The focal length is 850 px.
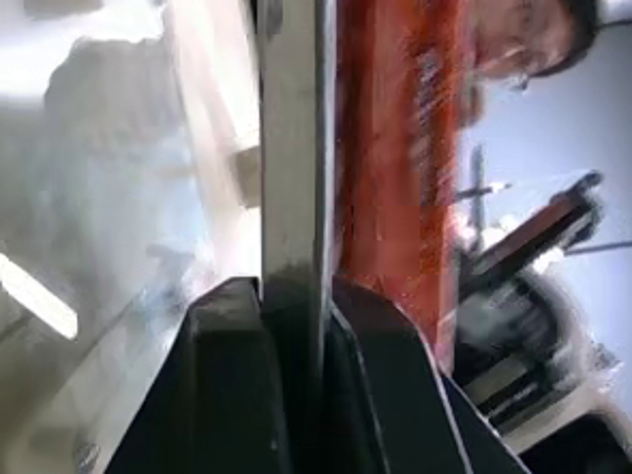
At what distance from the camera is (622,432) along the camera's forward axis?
243mm

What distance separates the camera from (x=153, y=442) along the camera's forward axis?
67 millimetres

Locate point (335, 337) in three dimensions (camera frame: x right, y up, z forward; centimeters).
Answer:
(0.2, -0.9, 7.7)

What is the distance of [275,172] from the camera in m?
0.075

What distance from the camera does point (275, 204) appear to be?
0.076 metres

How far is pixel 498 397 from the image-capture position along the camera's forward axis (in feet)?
0.810

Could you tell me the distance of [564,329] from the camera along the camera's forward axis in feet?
0.838

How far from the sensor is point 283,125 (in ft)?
0.242

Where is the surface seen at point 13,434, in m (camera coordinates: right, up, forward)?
(-0.065, -0.043, 0.176)

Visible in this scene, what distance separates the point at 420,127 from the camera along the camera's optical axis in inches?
5.39

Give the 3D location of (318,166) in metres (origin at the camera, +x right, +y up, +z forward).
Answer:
(0.000, 0.006, 0.074)

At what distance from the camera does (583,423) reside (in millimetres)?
248
